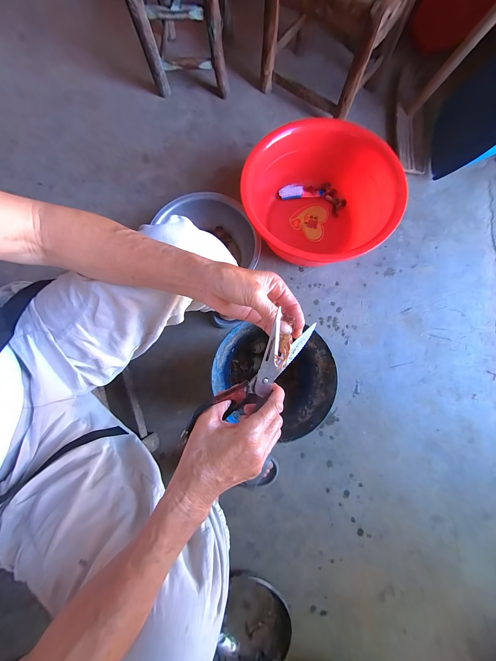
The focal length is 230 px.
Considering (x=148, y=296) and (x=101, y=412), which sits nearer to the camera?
(x=148, y=296)

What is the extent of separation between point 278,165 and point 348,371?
708 millimetres

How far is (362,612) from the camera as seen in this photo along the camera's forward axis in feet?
2.004

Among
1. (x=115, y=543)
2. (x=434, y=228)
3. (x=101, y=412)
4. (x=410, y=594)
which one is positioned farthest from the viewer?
(x=434, y=228)

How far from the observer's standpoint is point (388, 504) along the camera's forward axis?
658mm

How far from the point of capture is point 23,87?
2.917ft

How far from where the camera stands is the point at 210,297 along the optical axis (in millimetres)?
273

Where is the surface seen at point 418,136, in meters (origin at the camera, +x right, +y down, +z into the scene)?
(0.656, -0.746, 0.866)

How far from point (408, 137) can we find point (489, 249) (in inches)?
19.91

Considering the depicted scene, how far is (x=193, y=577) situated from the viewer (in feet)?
0.873

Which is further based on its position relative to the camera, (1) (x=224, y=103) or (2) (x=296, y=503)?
(1) (x=224, y=103)

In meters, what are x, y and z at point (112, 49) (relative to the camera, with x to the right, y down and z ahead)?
(-0.681, -1.422, 1.156)

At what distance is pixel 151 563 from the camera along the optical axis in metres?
0.215

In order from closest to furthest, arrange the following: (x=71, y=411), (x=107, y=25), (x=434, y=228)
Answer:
(x=71, y=411), (x=434, y=228), (x=107, y=25)

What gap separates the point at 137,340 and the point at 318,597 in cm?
81.7

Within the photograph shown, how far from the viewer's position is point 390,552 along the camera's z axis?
0.624m

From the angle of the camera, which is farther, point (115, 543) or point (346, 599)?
point (346, 599)

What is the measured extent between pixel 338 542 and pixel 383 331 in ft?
2.036

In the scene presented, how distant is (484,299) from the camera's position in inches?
29.29

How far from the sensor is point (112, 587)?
8.26 inches

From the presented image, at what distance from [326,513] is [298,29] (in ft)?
5.358

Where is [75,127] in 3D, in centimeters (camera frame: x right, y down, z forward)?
(-66.2, -78.2, 88.3)

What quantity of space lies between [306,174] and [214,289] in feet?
2.454
